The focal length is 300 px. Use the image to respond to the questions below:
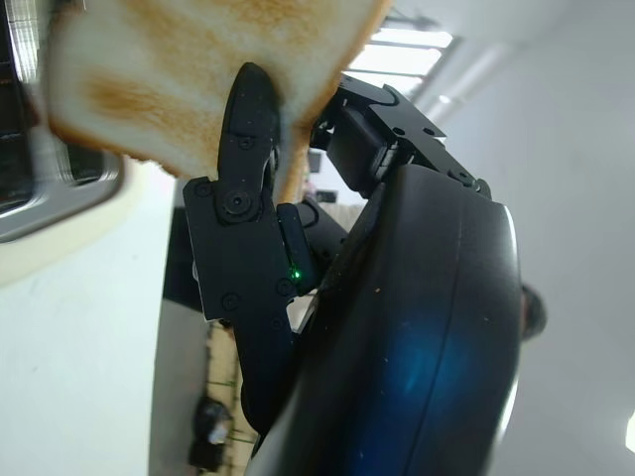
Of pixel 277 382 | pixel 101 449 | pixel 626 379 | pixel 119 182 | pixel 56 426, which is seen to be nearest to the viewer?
pixel 277 382

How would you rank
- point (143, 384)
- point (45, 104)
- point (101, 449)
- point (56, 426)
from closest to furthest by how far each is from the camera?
point (45, 104) < point (56, 426) < point (101, 449) < point (143, 384)

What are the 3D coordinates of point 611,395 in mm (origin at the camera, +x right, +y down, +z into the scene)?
(1895, 1012, 1767)

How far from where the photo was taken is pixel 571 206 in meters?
2.12

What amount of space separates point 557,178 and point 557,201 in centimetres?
18.6

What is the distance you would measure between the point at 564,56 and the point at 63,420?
11.170 feet

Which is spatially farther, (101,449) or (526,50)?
(526,50)

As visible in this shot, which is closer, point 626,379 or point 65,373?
point 65,373

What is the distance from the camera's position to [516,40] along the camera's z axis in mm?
2652

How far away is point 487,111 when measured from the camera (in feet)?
9.31

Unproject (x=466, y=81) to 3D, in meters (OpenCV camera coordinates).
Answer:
(1.652, -1.560, 3.064)

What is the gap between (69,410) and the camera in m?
0.36

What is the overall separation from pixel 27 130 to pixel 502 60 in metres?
3.63

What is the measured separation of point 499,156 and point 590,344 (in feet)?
5.31

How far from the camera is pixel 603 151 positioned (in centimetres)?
197.3

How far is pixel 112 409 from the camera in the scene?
443mm

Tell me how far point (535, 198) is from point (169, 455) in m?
3.13

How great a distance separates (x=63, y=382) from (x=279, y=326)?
16.47 inches

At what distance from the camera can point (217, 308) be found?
0.234 feet

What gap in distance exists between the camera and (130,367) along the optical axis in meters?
0.49

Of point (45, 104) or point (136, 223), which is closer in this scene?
point (45, 104)

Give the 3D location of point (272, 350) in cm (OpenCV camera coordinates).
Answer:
(-0.8, 2.8, 7.0)

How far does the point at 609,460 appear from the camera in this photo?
1.72 m
